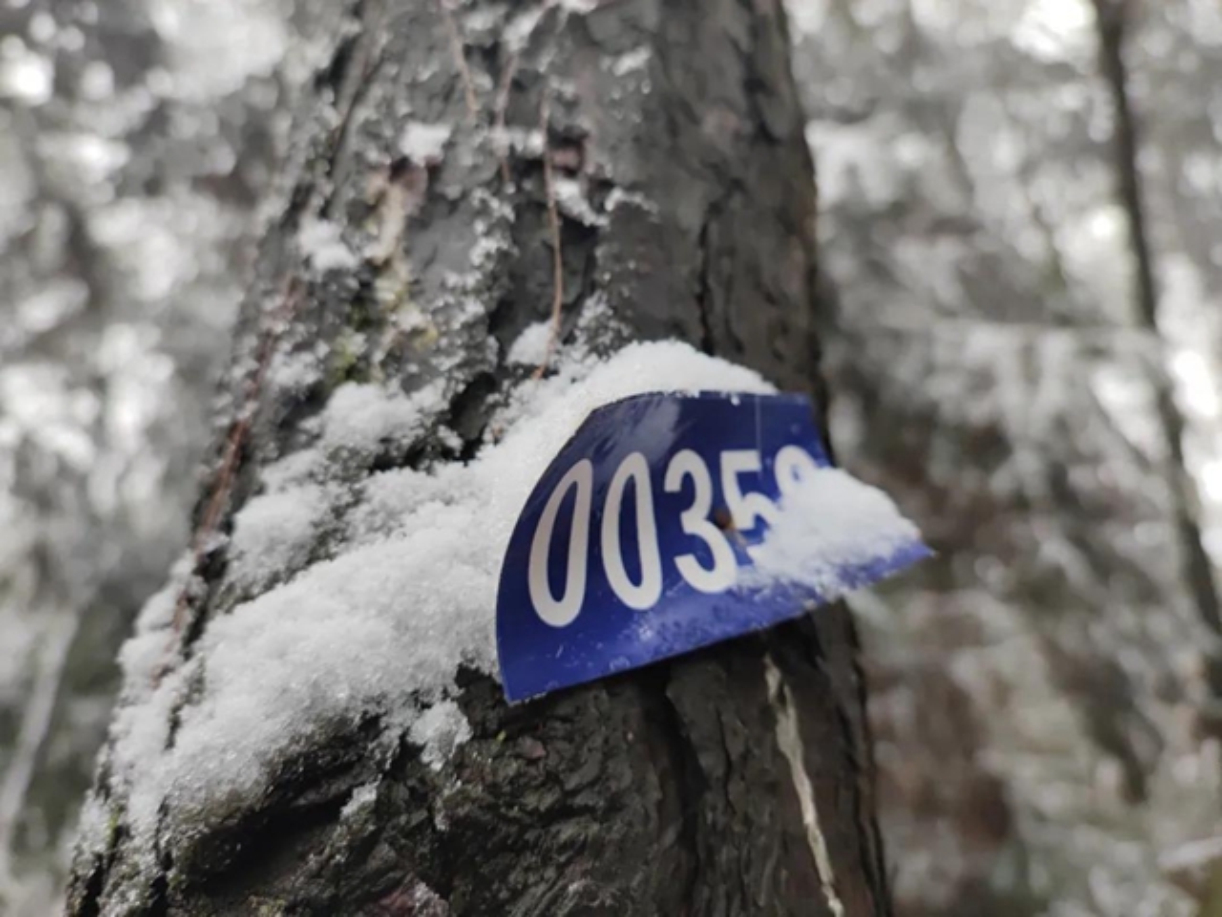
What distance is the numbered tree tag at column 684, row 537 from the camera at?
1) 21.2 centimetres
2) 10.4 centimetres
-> 1
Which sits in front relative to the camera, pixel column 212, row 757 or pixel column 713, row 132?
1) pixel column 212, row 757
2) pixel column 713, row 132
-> 1
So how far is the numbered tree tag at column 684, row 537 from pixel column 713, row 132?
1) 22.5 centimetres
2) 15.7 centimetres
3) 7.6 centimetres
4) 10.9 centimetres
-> 4
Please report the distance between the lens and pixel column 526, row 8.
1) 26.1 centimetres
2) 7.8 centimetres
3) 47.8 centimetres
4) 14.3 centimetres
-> 1
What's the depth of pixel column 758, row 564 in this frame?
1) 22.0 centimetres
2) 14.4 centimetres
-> 1
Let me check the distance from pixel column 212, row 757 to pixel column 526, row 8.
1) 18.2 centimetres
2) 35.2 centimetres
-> 1
